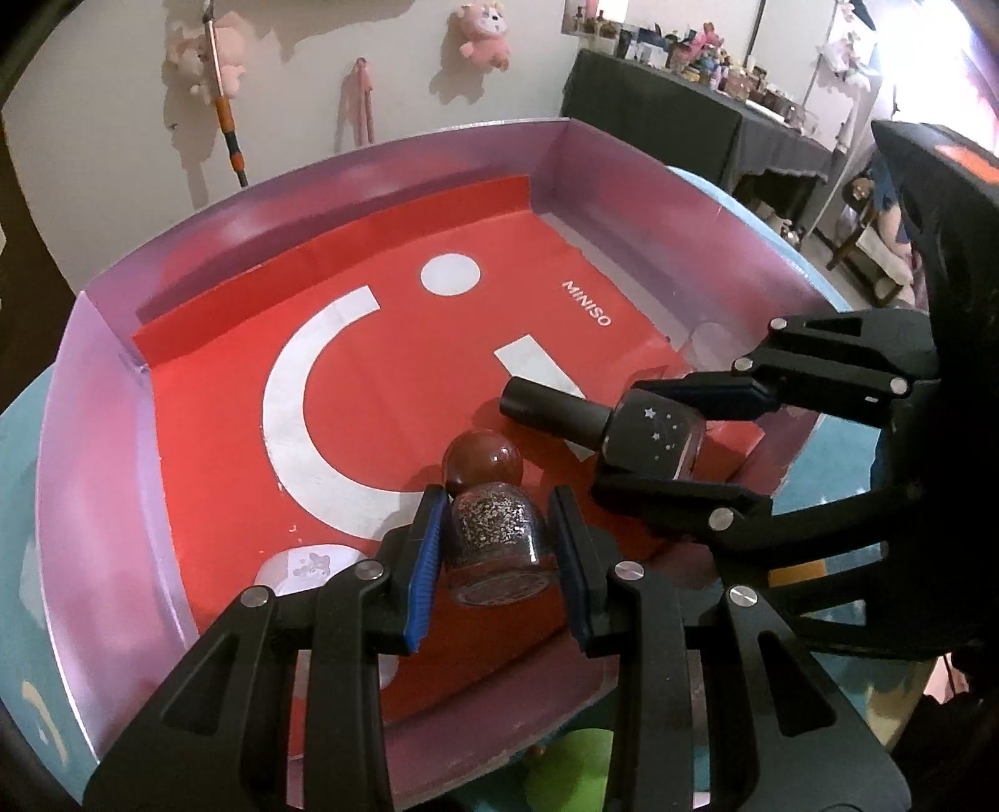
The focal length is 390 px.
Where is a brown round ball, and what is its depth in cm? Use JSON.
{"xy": [480, 455], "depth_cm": 11.3}
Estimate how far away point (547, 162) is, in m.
0.226
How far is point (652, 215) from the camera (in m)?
0.198
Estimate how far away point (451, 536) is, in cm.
9.7
